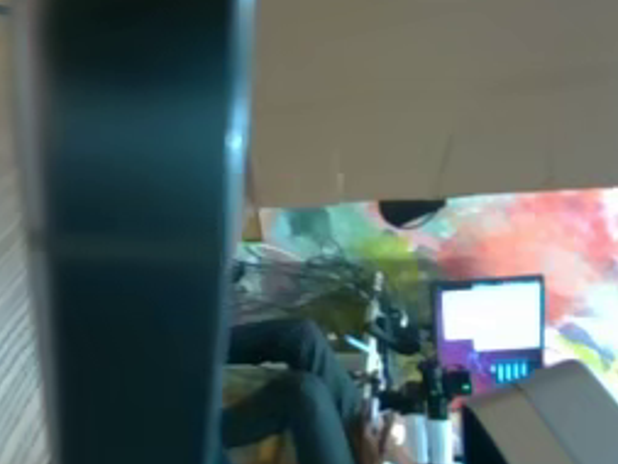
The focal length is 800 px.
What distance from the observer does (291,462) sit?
1.588m

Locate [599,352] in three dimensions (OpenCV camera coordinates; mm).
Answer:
(839, 353, 2591)

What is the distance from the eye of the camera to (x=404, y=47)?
84.3cm

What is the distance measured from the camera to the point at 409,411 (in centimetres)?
205.6

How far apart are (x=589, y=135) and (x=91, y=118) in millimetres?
889

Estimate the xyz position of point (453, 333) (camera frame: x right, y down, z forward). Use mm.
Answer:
(404, 293, 2472)

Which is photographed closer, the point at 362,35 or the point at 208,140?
the point at 208,140

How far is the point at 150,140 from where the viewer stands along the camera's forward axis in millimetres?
43

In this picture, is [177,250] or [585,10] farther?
[585,10]

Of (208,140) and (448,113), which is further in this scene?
(448,113)

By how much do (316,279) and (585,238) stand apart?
759 millimetres

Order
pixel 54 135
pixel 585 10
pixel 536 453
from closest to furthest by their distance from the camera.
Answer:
pixel 54 135 → pixel 536 453 → pixel 585 10

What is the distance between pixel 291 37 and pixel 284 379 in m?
0.890

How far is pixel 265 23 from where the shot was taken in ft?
2.758

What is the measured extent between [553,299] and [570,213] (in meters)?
0.275

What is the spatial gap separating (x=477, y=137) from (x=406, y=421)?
1.299m

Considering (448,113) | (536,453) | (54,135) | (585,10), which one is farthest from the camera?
(448,113)

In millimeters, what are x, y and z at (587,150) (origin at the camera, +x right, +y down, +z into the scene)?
(280, -86, 886)

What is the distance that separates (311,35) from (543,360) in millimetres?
1924

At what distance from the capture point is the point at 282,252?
8.354 feet

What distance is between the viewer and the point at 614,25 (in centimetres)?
81.0

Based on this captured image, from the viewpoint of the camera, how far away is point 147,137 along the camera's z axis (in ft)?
0.139

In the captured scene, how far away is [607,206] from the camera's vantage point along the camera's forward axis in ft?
7.864
